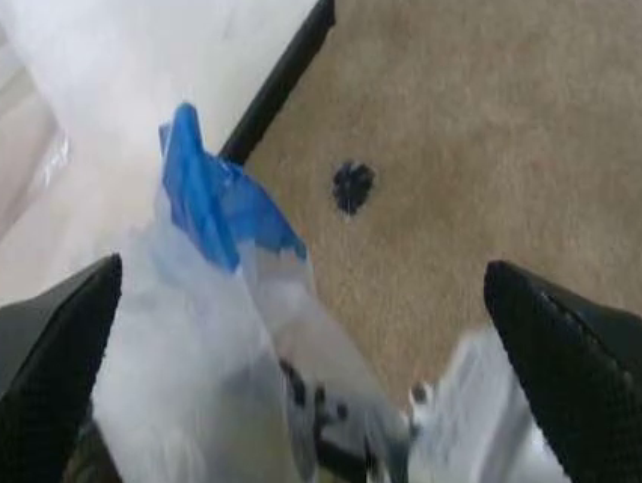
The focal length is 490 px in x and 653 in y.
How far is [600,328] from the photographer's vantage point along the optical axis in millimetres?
100

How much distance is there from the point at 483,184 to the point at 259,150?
0.941 ft

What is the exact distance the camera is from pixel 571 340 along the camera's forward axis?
103 millimetres

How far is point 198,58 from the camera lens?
518mm

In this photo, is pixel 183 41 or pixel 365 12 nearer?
pixel 183 41

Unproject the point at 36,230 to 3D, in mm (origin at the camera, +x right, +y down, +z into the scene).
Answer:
(-253, -8, 409)

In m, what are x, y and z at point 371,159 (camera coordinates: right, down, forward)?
(0.063, -0.079, 0.655)

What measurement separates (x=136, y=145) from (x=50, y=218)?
0.339 feet

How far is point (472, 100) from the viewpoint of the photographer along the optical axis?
26.41 inches

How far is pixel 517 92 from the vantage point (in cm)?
66.8

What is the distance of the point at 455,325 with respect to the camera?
0.570 meters

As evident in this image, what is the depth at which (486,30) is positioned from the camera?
0.708 meters

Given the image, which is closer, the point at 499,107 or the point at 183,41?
the point at 183,41

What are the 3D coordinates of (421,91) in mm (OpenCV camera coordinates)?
(131, -150, 684)

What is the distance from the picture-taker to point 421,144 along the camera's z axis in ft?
2.154

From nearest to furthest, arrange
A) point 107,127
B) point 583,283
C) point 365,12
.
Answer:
point 107,127 < point 583,283 < point 365,12

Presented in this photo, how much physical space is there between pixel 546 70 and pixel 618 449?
2.159ft

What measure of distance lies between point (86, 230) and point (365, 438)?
36.3 cm

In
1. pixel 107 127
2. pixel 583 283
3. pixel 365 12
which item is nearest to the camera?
pixel 107 127

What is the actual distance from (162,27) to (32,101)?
13.9cm

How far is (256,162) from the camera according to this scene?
667 millimetres

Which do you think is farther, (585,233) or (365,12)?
(365,12)

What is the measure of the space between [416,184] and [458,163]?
0.182 ft
